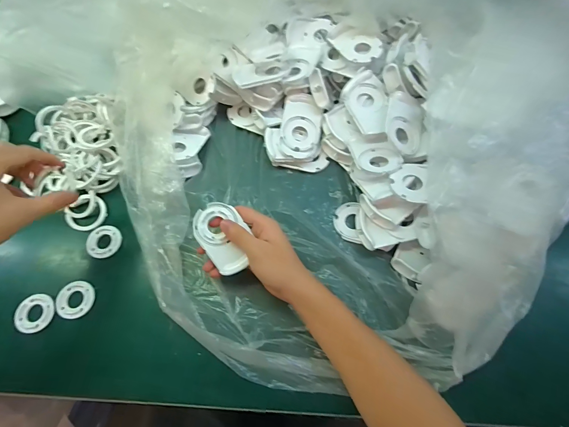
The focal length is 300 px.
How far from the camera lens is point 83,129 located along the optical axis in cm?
43.1

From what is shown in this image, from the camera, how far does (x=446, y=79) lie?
0.374 metres

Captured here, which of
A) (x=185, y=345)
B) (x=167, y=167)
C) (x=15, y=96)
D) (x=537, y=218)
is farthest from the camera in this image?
(x=15, y=96)

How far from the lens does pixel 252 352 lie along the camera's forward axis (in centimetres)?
33.3

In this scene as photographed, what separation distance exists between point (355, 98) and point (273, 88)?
11.7 centimetres

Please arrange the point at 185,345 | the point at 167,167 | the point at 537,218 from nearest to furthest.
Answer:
1. the point at 537,218
2. the point at 185,345
3. the point at 167,167

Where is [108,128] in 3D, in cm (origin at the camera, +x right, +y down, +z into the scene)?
(-25.4, -12.2, 42.6)

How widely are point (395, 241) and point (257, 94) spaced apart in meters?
0.279

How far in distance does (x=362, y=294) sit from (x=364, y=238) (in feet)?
0.229

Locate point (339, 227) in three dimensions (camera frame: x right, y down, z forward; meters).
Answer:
(0.074, 0.019, 0.419)

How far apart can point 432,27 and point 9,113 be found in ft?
2.169

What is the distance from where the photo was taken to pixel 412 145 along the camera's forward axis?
1.320 feet

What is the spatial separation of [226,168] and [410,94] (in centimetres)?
27.7

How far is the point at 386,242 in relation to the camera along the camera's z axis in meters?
0.388

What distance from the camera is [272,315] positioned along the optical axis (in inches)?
14.28

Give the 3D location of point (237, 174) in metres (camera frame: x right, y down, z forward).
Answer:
(-0.071, -0.057, 0.446)

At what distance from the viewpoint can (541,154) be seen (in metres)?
0.301

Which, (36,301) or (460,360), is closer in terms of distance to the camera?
(460,360)

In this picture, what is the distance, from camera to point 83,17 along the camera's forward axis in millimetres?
437

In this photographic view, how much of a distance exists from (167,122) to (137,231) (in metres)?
0.168

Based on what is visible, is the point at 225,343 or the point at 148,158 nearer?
the point at 225,343

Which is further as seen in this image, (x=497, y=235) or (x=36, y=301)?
(x=36, y=301)

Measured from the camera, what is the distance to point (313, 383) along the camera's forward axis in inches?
13.46
